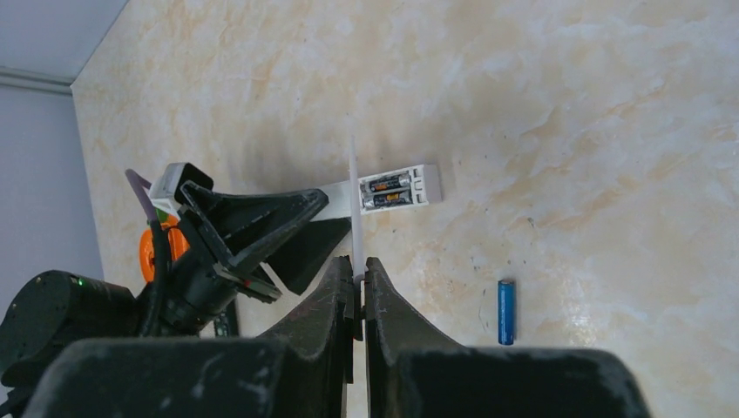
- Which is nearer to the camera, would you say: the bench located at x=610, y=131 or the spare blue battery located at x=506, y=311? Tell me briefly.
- That would be the bench.
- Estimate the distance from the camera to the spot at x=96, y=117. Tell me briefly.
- About 69.0 cm from the camera.
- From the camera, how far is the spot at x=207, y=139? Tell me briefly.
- It's about 47.0 cm away.
